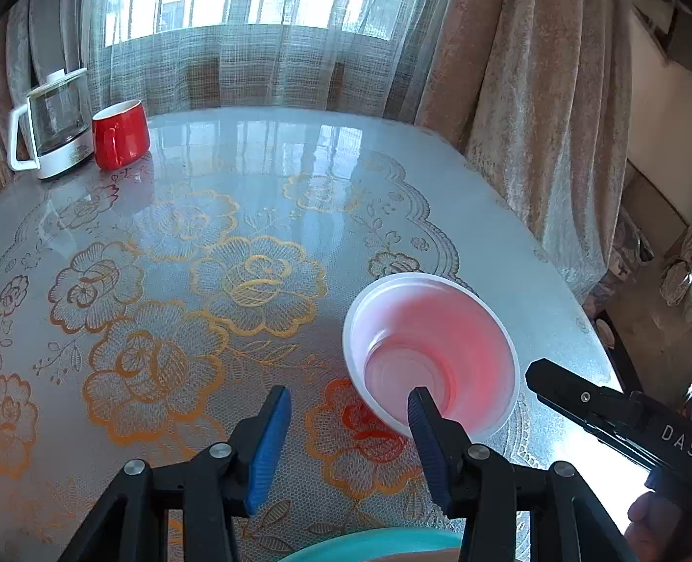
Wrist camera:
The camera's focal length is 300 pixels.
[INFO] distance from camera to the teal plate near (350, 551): 10.9 cm
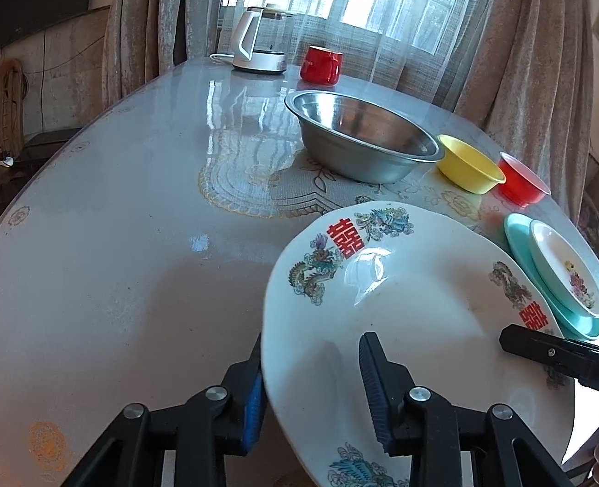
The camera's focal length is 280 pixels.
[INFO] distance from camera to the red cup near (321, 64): 53.5 cm
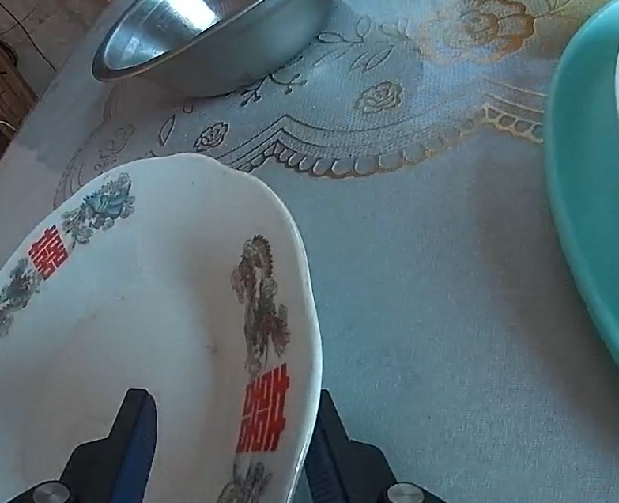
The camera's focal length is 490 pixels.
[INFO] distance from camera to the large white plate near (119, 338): 18.2 cm
